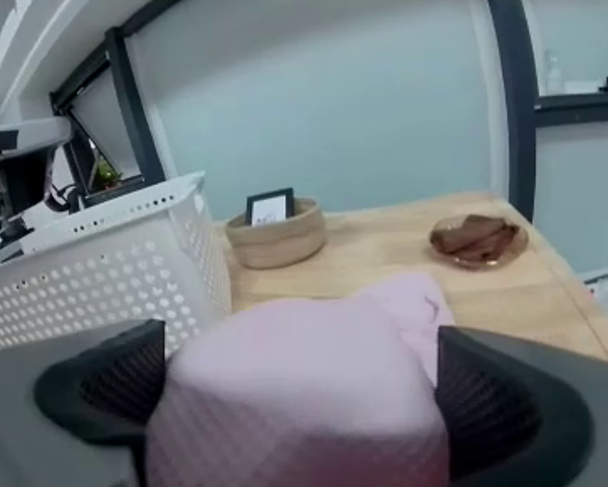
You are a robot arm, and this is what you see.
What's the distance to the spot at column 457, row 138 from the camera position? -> approx. 83.0cm
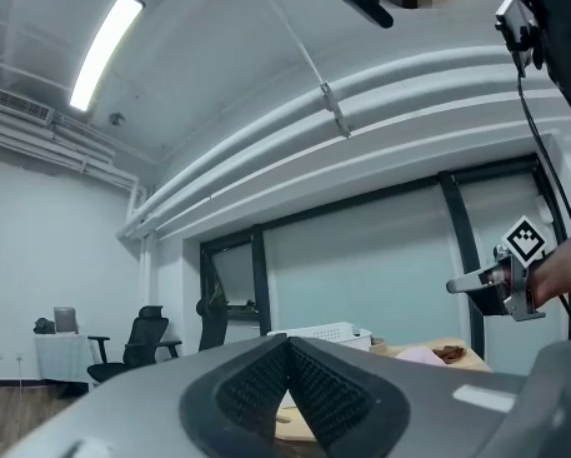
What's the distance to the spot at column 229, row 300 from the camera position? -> approx. 229.5cm
